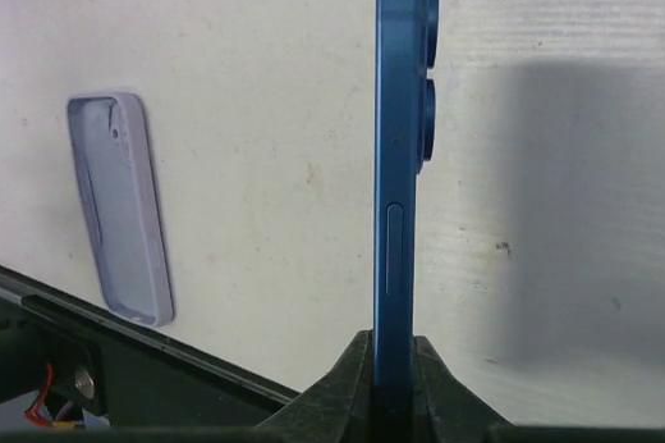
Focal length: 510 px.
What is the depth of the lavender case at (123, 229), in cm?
33.8
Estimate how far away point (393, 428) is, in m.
0.10
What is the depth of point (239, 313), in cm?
29.9
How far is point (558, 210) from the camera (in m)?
0.18
